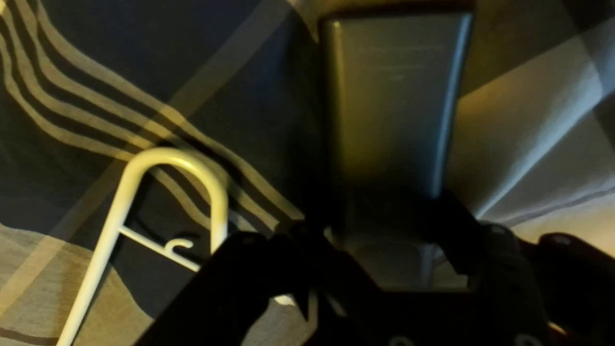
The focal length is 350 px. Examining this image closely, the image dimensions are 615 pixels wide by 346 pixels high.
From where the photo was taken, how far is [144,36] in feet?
0.40

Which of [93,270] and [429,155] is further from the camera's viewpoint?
[93,270]

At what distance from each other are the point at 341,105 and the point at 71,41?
9.5 cm

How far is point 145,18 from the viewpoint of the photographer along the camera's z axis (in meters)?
0.12

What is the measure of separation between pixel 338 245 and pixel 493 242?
61mm

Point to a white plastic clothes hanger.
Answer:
(111, 226)

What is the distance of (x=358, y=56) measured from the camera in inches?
4.33

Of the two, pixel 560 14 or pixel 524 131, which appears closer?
pixel 560 14

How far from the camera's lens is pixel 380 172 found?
0.429 feet

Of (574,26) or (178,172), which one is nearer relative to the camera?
(574,26)

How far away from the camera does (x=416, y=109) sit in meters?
0.12

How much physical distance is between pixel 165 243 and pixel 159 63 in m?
0.09

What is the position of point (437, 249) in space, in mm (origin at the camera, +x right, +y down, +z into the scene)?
(57, 34, 158)

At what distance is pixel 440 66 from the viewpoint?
111 millimetres

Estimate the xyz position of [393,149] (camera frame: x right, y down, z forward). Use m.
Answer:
(0.030, -0.009, 0.126)

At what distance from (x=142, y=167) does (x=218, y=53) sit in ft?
0.18

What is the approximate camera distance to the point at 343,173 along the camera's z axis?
132mm

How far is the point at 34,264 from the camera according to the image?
0.593ft
